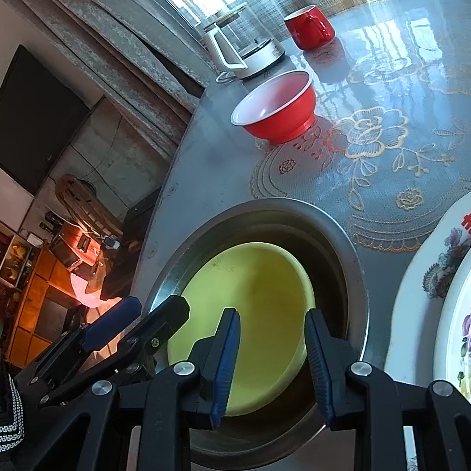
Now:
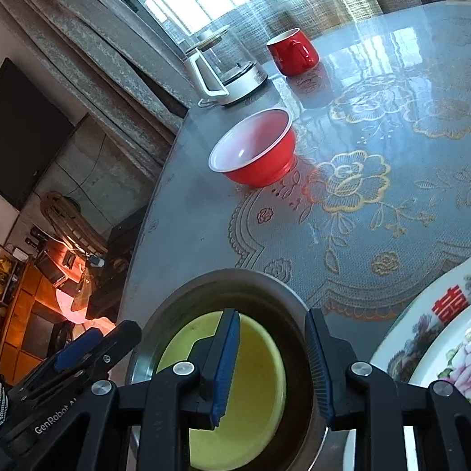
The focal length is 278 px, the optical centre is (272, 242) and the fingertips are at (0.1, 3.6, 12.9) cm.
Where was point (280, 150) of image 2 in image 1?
[301, 105]
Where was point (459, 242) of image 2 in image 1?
out of view
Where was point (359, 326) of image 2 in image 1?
[386, 259]
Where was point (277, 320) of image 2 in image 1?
[307, 248]
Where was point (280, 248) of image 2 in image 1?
[303, 193]
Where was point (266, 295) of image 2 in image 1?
[294, 220]
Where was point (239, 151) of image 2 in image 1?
[260, 110]
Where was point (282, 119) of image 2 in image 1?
[302, 78]
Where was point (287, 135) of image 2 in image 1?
[308, 91]
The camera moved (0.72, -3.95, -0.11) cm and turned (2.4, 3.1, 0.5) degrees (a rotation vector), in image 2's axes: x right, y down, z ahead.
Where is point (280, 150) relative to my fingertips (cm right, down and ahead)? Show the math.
Same point in image 1: (301, 105)
Lens distortion: too large to triangulate
Depth ≈ 26.9 cm
Right of the camera ≈ 0.7 cm
Down from the camera ≈ -9.3 cm
Offset = (right, down, depth) - fingertips = (0.7, -9.3, 26.9) - (0.1, 3.6, 12.9) = (0.6, -12.9, 14.0) cm
If I closed now, would that point be between the fingertips? no
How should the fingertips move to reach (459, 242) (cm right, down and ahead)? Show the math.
Same point in image 1: out of view, so can't triangulate
Depth ≈ 16.5 cm
Right of the camera ≈ 13.4 cm
Down from the camera ≈ 0.0 cm
Offset = (right, down, depth) - fingertips = (13.4, 0.0, 16.5) - (0.1, 3.6, 12.9) = (13.3, -3.6, 3.6) cm
If I closed now, would that point be between the fingertips? no
